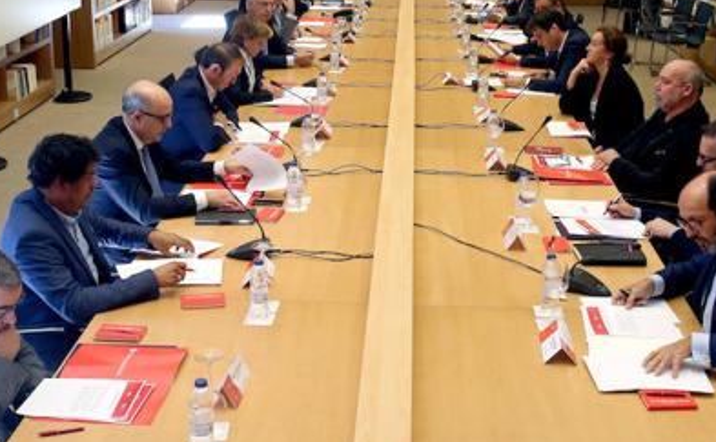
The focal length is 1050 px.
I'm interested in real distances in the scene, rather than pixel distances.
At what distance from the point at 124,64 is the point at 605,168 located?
23.0 ft

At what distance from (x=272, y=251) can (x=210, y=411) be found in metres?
1.23

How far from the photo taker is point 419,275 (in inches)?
137

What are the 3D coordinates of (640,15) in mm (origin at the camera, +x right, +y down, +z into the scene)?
(3275, -2386, 11971)

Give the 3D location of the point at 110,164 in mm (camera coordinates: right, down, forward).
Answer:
(-944, -217, 4037)

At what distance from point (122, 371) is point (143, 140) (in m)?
1.55

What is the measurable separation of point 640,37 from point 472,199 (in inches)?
326

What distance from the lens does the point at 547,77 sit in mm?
6883

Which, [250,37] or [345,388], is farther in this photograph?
[250,37]

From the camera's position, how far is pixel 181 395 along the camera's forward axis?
268 cm

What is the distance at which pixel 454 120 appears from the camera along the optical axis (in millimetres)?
5634

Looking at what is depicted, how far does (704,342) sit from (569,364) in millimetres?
364

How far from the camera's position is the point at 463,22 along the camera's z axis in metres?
8.83

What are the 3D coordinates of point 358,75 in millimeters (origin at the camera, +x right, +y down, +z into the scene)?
(0, -939, 6732)

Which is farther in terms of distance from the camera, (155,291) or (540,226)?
(540,226)

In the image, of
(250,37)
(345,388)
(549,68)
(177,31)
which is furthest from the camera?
(177,31)

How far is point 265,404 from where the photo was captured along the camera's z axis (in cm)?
264

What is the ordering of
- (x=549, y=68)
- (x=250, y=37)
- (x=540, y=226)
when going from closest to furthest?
(x=540, y=226) → (x=250, y=37) → (x=549, y=68)

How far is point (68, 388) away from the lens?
106 inches

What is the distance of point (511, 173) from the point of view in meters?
4.52

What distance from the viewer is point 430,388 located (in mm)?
2741

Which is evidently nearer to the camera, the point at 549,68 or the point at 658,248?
the point at 658,248

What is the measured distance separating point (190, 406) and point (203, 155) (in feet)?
8.28
